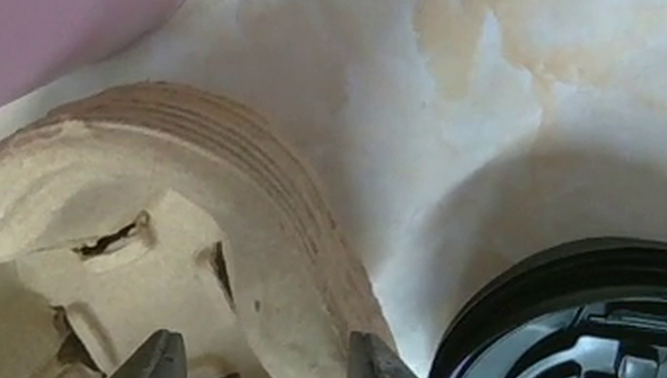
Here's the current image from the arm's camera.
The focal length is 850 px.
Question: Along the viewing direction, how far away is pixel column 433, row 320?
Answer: The depth is 230 millimeters.

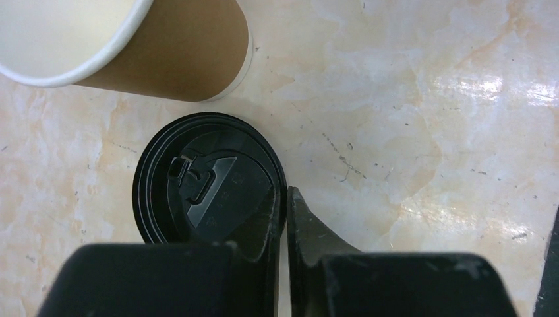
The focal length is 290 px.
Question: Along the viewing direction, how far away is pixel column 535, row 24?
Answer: The depth is 128 millimeters.

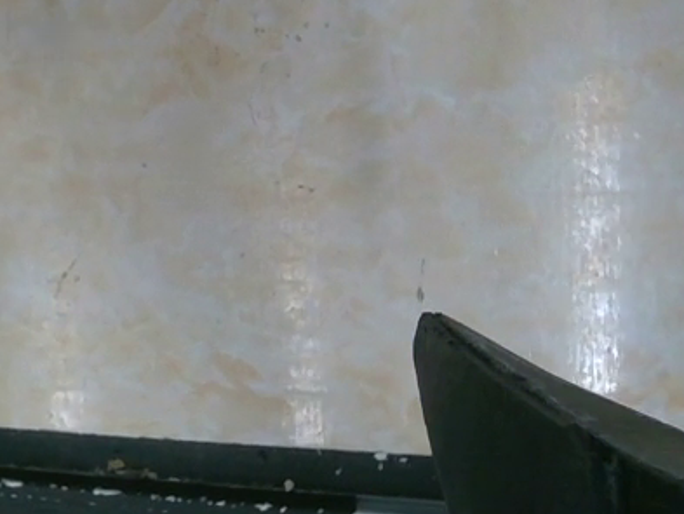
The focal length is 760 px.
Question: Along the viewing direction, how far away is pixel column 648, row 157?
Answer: The depth is 367 millimeters.

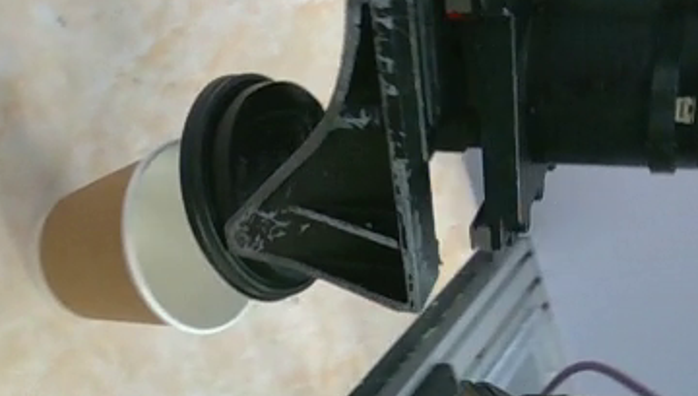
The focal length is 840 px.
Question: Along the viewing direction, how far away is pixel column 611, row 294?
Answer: The depth is 865 millimeters.

